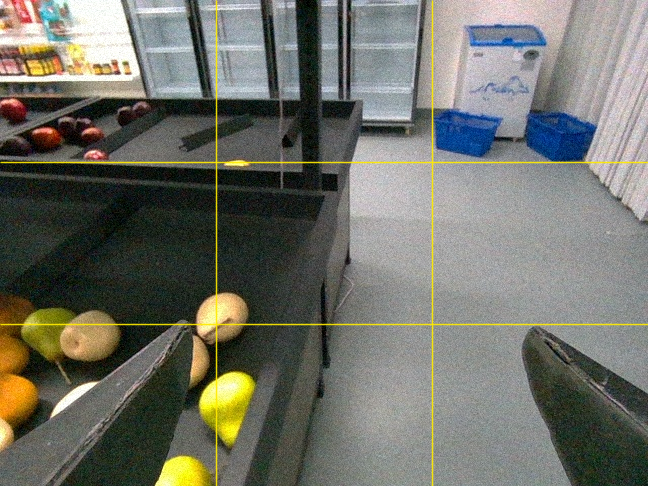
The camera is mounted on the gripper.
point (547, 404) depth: 9.0 cm
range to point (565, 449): 8.5 cm
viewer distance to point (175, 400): 8.9 cm
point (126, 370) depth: 7.9 cm
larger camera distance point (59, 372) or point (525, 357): point (59, 372)
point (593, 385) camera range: 7.7 cm
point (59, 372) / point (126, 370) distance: 65.7 cm
